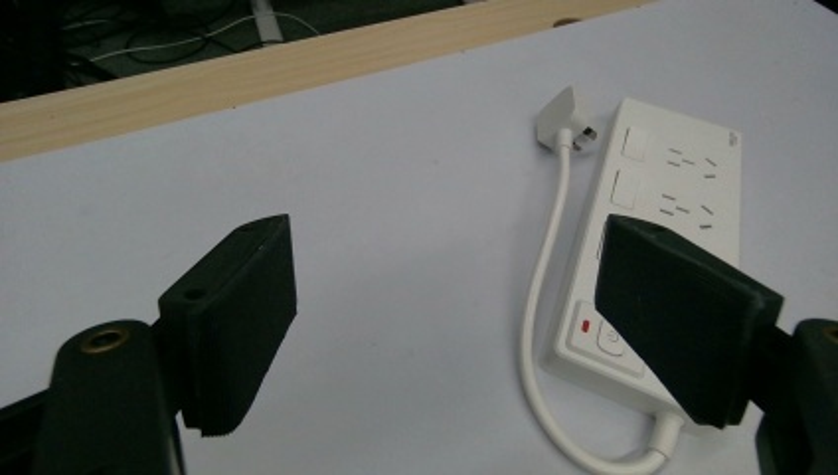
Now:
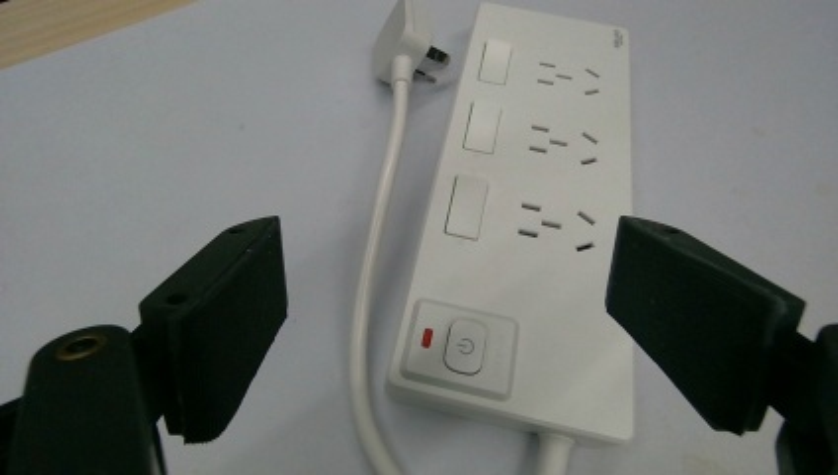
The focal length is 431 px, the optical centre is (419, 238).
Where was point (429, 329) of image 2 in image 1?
[587, 320]
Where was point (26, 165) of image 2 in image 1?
[290, 167]
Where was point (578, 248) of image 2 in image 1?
hidden
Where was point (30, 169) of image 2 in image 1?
[292, 170]
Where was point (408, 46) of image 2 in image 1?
[573, 123]
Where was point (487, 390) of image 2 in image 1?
[627, 369]
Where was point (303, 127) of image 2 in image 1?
[481, 169]
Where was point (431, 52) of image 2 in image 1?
[586, 129]
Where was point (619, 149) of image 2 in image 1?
[730, 221]
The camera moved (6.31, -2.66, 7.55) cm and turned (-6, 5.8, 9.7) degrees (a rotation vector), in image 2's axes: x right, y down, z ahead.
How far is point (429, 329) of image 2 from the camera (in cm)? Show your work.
In image 1: (587, 320)
Lens distortion: small
With the camera's turn undone = (587, 320) rotated by (6, -5.8, -9.7) degrees = (544, 248)
Shift in x = 544 − 429 = 115 px
Pixels from centre = 544 − 419 = 125 px
Depth = (focal length × move right − pixels from centre × move ahead) / shift = (431 × 6.31 − 125 × 7.55) / 115 = (2719.61 − 943.75) / 115 = 1775.86 / 115 = 15.4 cm
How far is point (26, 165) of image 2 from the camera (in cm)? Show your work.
In image 1: (290, 167)
Lens distortion: small
With the camera's turn undone = (290, 167) rotated by (6, -5.8, -9.7) degrees = (223, 144)
Shift in x = 223 − 26 = 197 px
Pixels from centre = 223 − 419 = -196 px
Depth = (focal length × move right − pixels from centre × move ahead) / shift = (431 × 6.31 − (-196) × 7.55) / 197 = (2719.61 − (-1479.8)) / 197 = 4199.41 / 197 = 21.3 cm
